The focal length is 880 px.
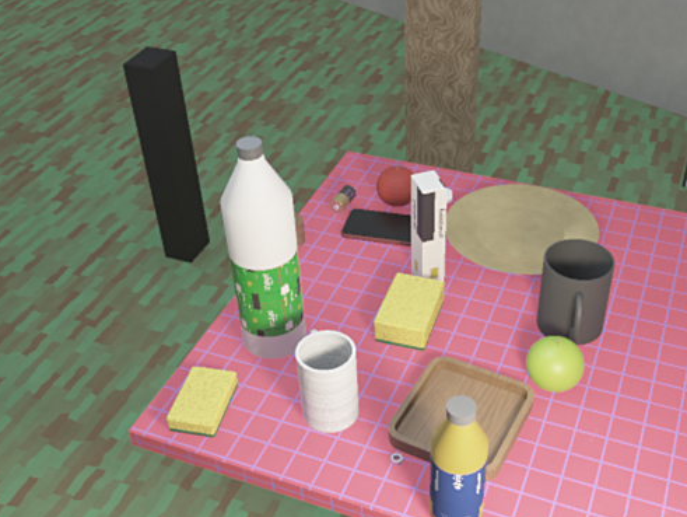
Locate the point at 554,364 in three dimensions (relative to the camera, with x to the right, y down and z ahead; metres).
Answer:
(0.261, 0.131, 1.080)

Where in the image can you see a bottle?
[263, 254]

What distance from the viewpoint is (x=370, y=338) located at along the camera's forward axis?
1217mm

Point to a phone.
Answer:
(378, 227)

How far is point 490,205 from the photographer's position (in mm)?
1440

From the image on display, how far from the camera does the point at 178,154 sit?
8.804 ft

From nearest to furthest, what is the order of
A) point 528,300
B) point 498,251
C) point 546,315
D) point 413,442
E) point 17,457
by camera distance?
point 413,442 < point 546,315 < point 528,300 < point 498,251 < point 17,457

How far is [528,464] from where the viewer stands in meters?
1.03

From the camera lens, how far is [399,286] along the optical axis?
124.1 cm

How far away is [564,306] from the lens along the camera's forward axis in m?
1.15

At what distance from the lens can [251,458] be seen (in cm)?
106.0

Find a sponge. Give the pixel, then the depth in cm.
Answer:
[409, 311], 119.8 cm

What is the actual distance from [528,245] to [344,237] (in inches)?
11.29

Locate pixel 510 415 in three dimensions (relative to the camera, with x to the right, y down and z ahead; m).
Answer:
(0.208, 0.195, 1.090)

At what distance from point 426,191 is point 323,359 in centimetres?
26.8

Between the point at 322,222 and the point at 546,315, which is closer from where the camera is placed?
the point at 546,315

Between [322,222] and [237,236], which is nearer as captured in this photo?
[237,236]

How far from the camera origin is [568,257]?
3.948ft

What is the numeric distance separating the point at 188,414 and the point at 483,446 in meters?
0.39

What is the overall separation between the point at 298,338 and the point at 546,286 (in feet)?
1.11
